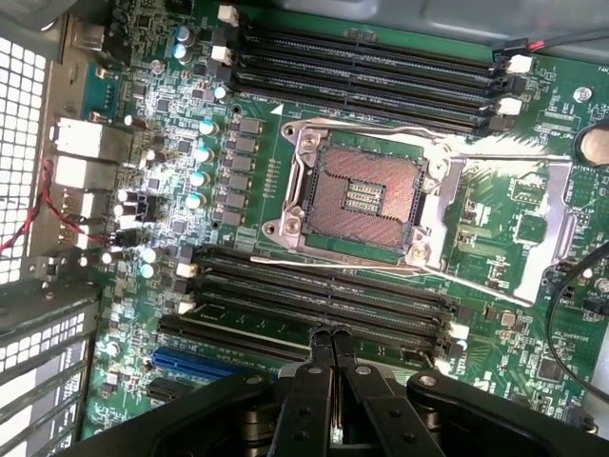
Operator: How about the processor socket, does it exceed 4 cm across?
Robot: yes
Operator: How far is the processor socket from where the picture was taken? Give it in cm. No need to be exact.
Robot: approx. 21 cm
